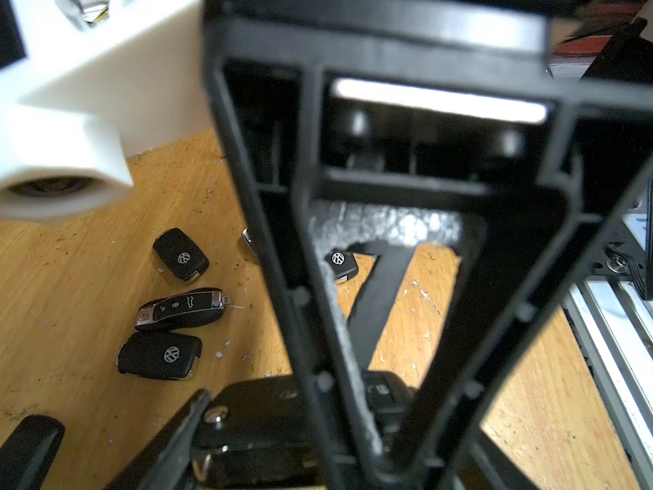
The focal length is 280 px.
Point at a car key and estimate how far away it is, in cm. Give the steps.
Position in the image: (193, 308)
Opposite edges: (177, 295), (185, 327)
Size in pixels = √((185 − 177)² + (327 − 295)²) = 33 px
Actual size ≈ 2.7 cm
Distance from the camera = focal length × actual size / size in pixels = 280 × 2.7 / 33 = 22.9 cm
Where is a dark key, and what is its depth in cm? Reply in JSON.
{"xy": [176, 249], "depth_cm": 28.4}
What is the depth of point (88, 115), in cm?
6.5
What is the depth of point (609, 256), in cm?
27.7
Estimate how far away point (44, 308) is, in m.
0.273
